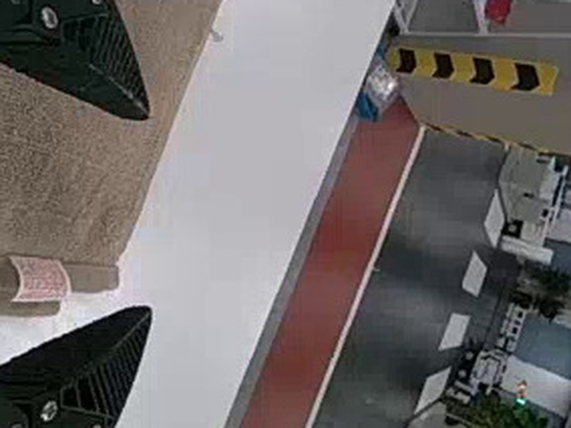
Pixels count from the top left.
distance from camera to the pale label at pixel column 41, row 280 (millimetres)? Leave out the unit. 218
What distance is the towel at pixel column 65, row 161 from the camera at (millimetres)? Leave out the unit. 225
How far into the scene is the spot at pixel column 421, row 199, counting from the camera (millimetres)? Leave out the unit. 3382
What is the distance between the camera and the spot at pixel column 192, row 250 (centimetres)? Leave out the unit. 32.9
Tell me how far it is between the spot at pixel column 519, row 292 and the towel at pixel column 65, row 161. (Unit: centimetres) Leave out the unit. 1462.0
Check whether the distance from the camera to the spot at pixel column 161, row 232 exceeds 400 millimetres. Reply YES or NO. NO
